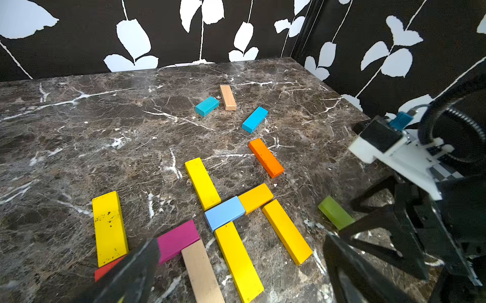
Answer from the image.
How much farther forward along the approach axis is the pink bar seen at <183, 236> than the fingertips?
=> 10 cm
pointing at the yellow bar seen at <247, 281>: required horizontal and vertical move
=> 1 cm right, 16 cm down
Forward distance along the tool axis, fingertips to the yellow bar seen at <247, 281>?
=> 6 cm
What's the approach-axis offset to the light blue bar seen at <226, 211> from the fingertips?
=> 14 cm
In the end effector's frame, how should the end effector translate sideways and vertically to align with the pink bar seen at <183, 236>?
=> 8 cm left, 12 cm down
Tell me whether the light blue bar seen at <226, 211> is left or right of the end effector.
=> left
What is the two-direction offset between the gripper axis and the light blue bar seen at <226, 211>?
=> 2 cm left, 12 cm down
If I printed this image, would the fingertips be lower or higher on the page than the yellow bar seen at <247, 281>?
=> higher
